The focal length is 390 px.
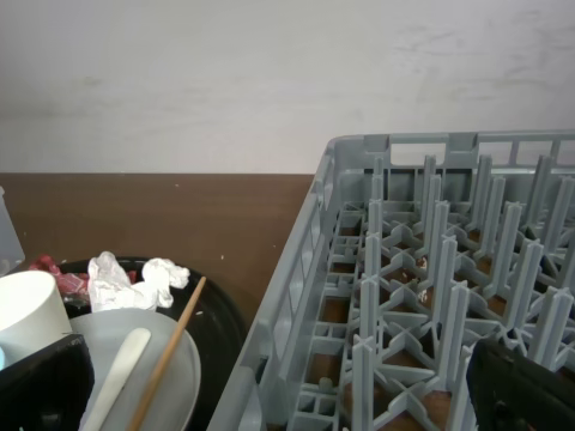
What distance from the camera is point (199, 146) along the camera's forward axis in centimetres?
67.5

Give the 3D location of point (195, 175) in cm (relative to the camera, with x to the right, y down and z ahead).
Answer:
(-16.6, -7.3, 69.7)

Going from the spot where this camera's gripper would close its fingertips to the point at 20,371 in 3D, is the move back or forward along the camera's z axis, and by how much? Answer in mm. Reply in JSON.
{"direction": "back", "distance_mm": 25}

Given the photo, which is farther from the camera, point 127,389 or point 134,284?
point 134,284

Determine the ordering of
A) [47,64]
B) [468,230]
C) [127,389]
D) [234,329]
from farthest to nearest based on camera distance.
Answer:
[47,64] → [468,230] → [234,329] → [127,389]

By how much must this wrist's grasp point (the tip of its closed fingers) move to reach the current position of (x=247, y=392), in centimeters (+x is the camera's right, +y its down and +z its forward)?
(-1.5, 4.8, 8.6)

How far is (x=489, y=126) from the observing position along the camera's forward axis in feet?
1.79

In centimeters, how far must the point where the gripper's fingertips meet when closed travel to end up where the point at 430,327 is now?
25.2

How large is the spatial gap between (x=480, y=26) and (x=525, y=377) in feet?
1.75

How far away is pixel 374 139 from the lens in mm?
475

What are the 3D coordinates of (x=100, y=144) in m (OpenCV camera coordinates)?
(-0.357, -0.136, 0.725)

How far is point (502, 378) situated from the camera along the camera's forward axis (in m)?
0.08

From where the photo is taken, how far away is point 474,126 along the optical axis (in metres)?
0.55

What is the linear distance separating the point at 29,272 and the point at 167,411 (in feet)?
0.50

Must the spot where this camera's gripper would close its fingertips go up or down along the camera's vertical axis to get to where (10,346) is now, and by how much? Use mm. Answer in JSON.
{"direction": "down", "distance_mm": 50}

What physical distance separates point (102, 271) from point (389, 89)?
44.0 cm

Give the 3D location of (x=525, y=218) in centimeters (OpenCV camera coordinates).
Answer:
(25.4, 0.3, 42.2)

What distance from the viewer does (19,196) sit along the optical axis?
69.2 cm

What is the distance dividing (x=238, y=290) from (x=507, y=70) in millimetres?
441

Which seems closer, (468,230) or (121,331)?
(121,331)

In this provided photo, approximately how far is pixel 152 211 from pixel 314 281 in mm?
347

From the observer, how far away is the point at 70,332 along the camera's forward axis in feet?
0.96

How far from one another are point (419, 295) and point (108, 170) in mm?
640

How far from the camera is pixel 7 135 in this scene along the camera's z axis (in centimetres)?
77.2

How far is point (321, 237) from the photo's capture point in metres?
0.36

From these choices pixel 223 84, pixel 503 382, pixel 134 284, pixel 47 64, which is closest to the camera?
pixel 503 382
